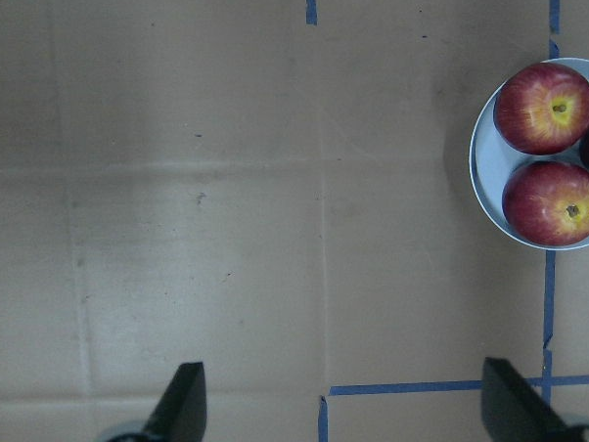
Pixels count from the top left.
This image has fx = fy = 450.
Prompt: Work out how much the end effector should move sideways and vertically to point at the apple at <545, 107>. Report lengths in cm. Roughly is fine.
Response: 18 right and 12 up

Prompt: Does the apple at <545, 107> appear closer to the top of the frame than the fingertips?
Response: yes

